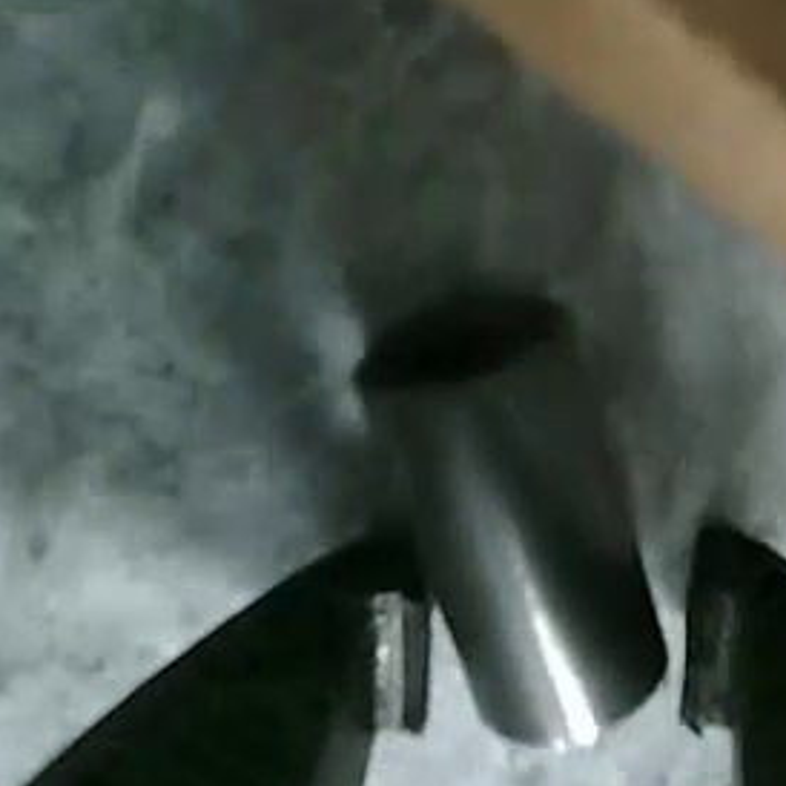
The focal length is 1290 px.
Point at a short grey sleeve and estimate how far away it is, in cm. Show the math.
Position in the image: (514, 543)
Opposite edges: (442, 292), (600, 735)
Size in pixels = sqrt((600 - 442)^2 + (735 - 292)^2) = 470 px
True size: about 4.2 cm
Distance = focal length * true size / size in pixels = 1290 * 4.2 / 470 = 11.5 cm
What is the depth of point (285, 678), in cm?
10.4
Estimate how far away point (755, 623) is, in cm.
11.1
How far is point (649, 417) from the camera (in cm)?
12.6
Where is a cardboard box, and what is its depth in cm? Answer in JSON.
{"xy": [732, 156], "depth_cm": 6.9}
